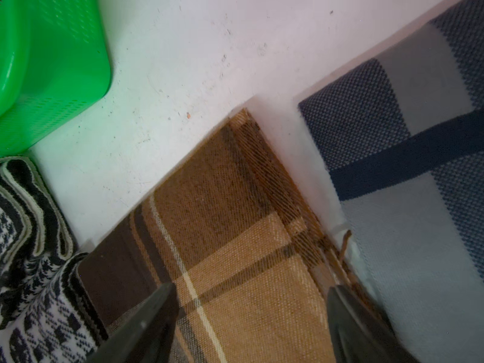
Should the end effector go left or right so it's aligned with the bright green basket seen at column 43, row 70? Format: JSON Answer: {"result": "left"}
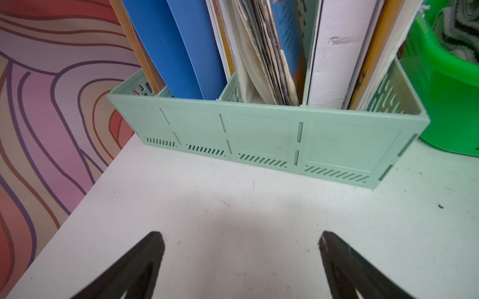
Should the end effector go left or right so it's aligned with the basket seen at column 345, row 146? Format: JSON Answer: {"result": "right"}
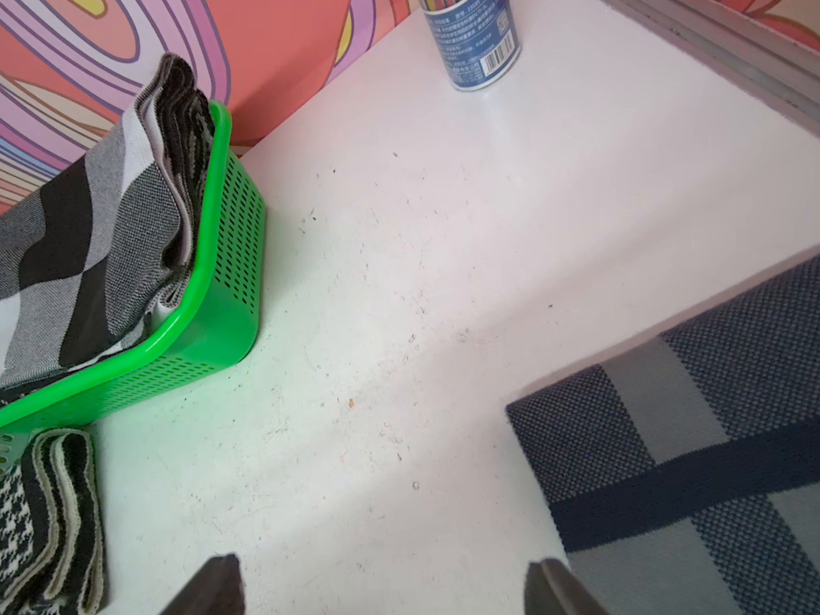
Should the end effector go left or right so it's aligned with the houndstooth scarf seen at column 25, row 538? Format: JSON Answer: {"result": "left"}
